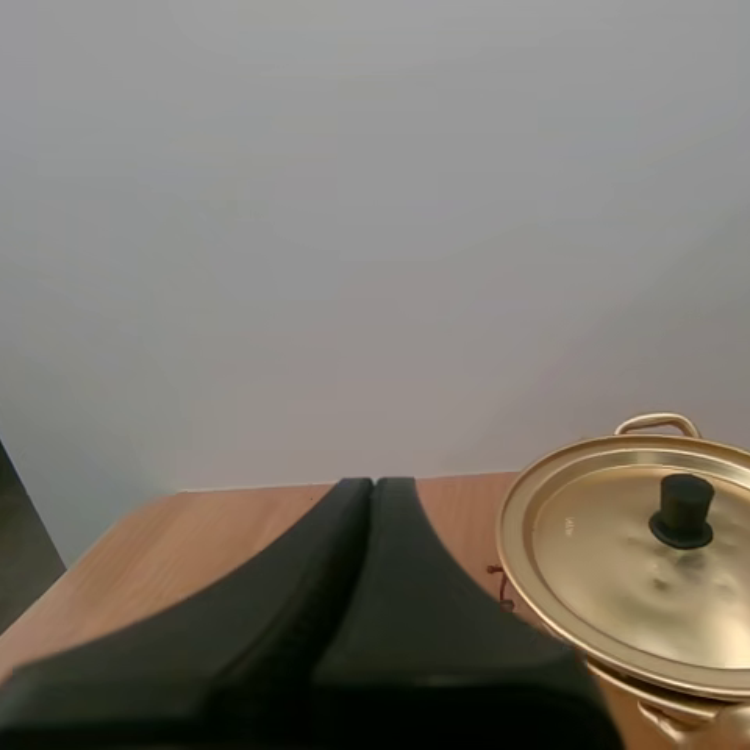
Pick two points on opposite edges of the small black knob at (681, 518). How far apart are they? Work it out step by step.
True span: about 3.3 cm
Endpoints: (680, 549), (683, 474)
Span in pixels = sqrt((683 - 680)^2 + (549 - 474)^2) = 75 px
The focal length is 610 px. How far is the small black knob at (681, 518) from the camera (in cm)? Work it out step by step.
Distance from the camera = focal length * true span / span in pixels = 610 * 3.3 / 75 = 26.8 cm
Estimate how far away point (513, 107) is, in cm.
39.3
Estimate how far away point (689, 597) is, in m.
0.245
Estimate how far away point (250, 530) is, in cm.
47.5
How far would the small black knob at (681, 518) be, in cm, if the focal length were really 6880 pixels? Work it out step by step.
Distance from the camera = focal length * true span / span in pixels = 6880 * 3.3 / 75 = 302.7 cm
